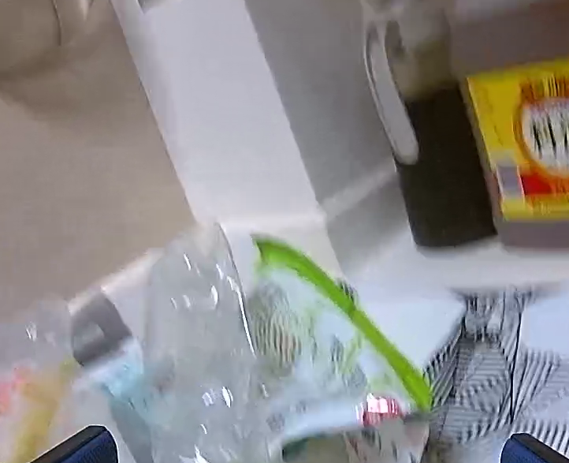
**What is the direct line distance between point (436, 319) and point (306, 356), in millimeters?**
130 millimeters.

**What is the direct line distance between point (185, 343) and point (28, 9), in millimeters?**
337 millimeters.

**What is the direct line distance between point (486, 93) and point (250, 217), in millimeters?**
225 millimeters.

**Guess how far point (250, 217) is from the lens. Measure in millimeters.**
498 millimeters.

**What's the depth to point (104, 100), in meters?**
0.487 meters.

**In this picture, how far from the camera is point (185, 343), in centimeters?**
20.3 centimeters.

